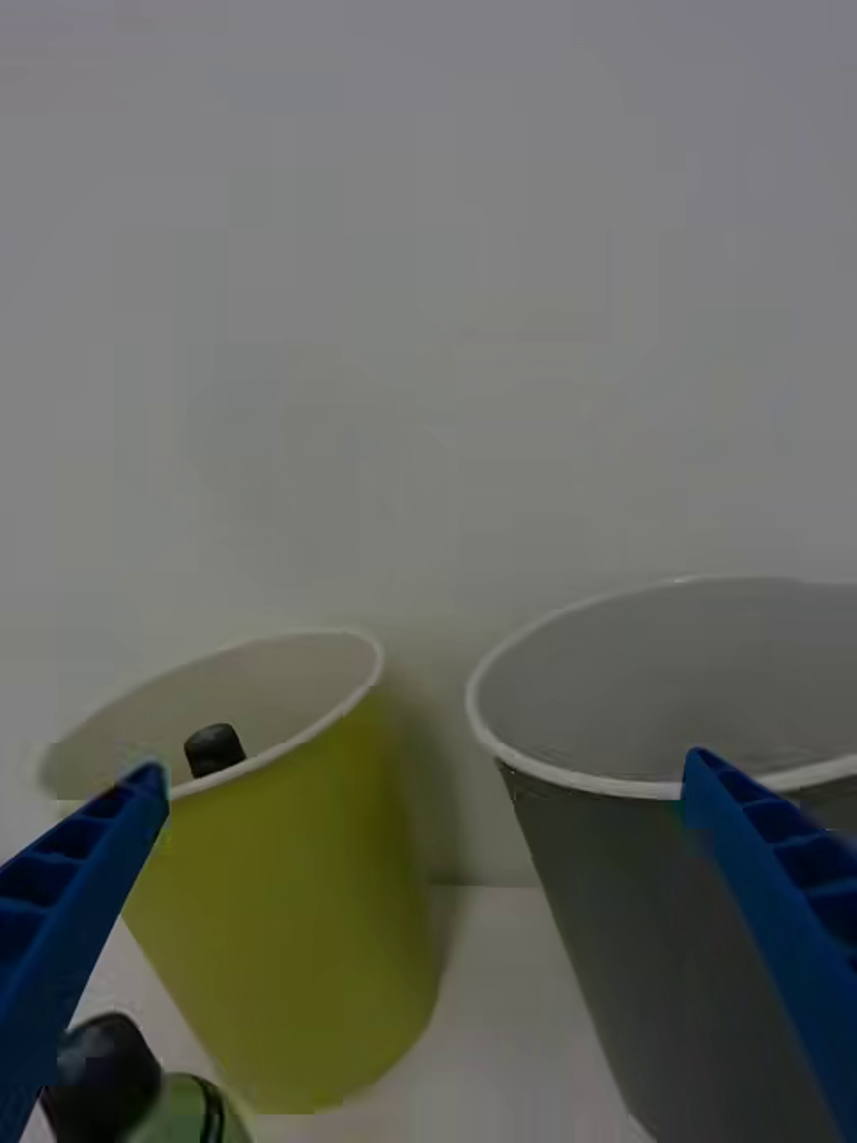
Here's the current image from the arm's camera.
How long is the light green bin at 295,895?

I'd say 28.2 cm.

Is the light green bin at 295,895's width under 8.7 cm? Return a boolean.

False

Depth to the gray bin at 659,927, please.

The camera is 25.7 cm from the gray bin at 659,927.

